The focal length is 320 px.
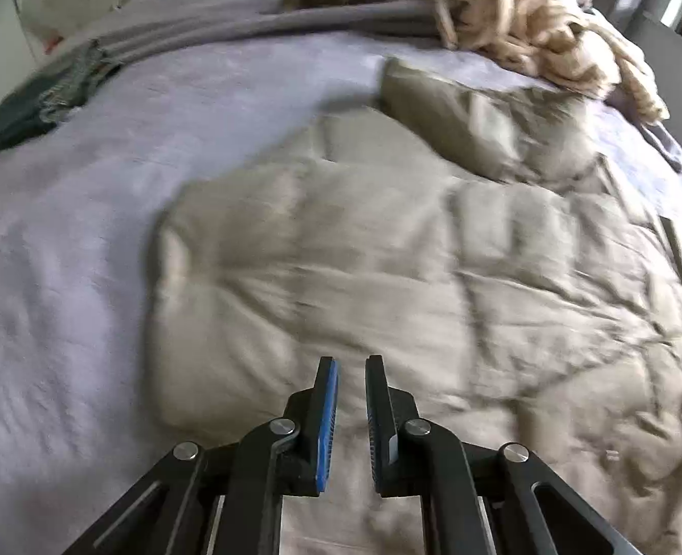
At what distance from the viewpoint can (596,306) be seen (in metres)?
0.184

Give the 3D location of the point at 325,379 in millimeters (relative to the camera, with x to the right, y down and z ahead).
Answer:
(-5, 34, 105)

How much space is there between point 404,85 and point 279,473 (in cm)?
27.2

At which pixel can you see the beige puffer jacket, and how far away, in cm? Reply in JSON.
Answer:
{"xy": [350, 252], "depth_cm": 19.0}

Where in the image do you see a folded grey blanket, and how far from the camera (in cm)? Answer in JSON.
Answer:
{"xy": [258, 27], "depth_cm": 37.4}

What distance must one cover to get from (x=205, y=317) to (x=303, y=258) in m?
0.065

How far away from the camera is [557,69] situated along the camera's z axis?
15.16 inches

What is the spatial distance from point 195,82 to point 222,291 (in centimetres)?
30.7

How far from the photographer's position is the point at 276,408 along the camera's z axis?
14.5 cm

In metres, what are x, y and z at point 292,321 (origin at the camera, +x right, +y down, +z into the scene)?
(-0.026, 0.023, 0.168)

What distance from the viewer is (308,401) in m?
0.101

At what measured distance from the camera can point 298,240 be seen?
0.623 feet

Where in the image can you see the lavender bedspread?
(59, 252)

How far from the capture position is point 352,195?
204 millimetres

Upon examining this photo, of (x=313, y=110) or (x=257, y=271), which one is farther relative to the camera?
(x=313, y=110)

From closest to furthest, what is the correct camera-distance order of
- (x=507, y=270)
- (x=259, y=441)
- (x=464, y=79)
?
(x=259, y=441)
(x=507, y=270)
(x=464, y=79)

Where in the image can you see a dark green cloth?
[18, 125]

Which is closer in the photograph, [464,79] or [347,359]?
[347,359]

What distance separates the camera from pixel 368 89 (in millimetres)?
314

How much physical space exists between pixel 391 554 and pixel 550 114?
364 mm

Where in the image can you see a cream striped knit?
(544, 22)

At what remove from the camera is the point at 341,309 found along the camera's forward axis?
17.5 centimetres
